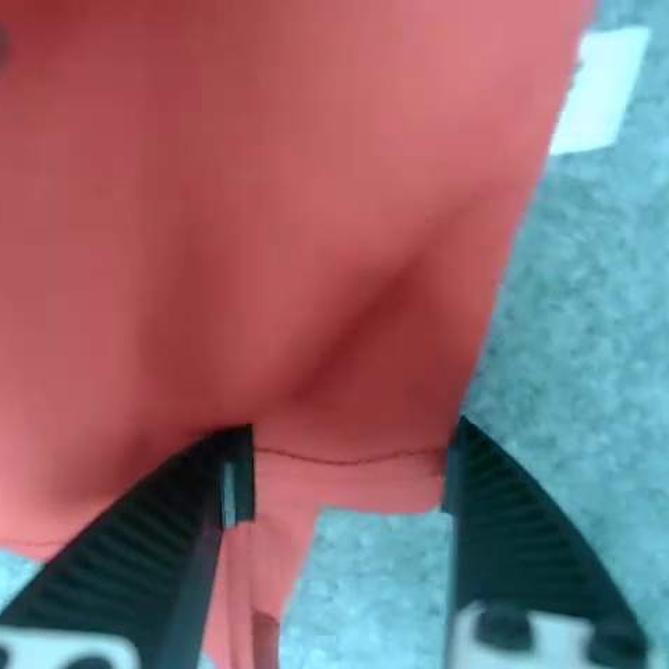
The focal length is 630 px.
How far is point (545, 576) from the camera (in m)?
0.088
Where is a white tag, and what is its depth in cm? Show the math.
Position in the image: (598, 91)
Opposite edges: (572, 83), (628, 100)
Size in pixels = √((628 − 572)² + (100 − 83)²) = 59 px
Physical size ≈ 1.0 cm
Depth = focal length × physical size ÷ size in pixels = 630 × 1.0 ÷ 59 = 10.7 cm
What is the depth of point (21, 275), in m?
0.113
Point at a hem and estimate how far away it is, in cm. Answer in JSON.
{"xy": [368, 484], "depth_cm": 12.5}
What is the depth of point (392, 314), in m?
0.116
